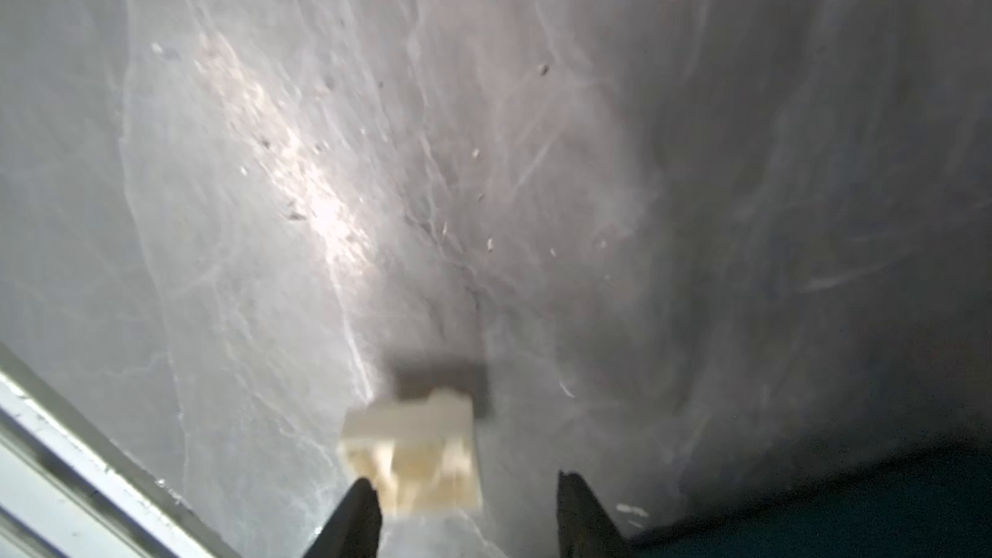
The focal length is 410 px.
To reach the single cream lego at x=413, y=455, the hand has to go left.
Projected onto the approach axis, the distance from the fingertips to the single cream lego at x=413, y=455 comes to 16 mm.
